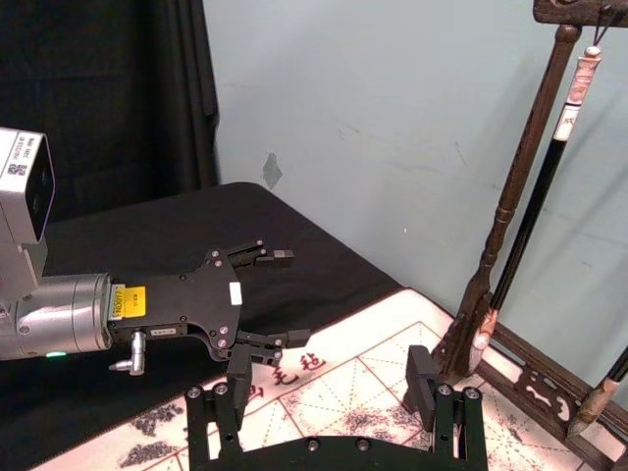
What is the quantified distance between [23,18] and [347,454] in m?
0.948

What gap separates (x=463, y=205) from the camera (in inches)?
17.46

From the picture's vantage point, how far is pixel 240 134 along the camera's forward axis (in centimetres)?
84.4

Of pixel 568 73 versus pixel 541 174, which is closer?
pixel 541 174

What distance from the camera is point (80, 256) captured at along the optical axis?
579 millimetres

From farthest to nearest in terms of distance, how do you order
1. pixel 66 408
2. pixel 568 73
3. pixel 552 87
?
pixel 66 408, pixel 568 73, pixel 552 87

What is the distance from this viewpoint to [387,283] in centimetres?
52.1

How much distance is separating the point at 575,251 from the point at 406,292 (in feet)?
0.672

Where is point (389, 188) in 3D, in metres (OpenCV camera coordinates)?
(0.101, -0.064, 0.528)

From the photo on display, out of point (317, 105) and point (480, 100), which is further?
point (317, 105)

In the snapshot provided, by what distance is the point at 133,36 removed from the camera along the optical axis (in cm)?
84.1

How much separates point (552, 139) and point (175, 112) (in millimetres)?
819

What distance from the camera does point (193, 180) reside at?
95.7 cm

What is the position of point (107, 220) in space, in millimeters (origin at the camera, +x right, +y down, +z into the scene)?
(-356, -27, 658)

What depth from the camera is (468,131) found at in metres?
0.414

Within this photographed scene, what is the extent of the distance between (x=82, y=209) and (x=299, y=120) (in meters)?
0.625

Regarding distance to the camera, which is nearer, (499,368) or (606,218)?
(606,218)

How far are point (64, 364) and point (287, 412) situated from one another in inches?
9.73

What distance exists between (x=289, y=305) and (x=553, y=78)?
358 mm

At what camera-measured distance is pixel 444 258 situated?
1.586ft

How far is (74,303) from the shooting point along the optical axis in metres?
0.273

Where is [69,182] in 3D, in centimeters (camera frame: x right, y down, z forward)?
(-57.2, -12.6, 89.0)

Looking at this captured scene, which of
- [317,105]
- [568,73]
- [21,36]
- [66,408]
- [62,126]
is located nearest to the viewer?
[568,73]
